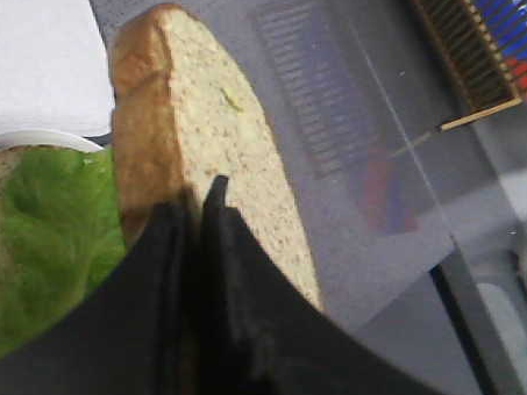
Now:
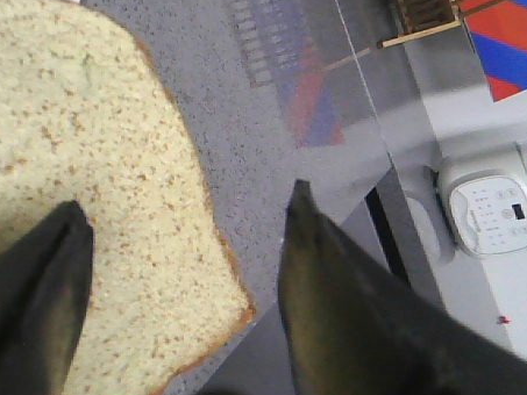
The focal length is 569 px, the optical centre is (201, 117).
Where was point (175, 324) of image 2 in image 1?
hidden
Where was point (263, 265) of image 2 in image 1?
hidden
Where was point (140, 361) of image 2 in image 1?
hidden
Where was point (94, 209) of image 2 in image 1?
hidden
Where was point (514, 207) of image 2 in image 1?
out of view
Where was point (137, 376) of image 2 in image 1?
hidden
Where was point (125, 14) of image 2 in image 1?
hidden
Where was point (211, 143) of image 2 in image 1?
hidden
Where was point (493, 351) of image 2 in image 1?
on the gripper
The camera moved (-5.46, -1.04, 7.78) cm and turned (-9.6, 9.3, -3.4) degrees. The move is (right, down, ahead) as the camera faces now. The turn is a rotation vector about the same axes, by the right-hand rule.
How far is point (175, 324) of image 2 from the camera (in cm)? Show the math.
Same point in image 1: hidden, so can't triangulate
Depth ≈ 20.7 cm
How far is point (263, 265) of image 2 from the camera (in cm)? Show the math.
Same point in image 1: hidden, so can't triangulate
Depth ≈ 44.0 cm
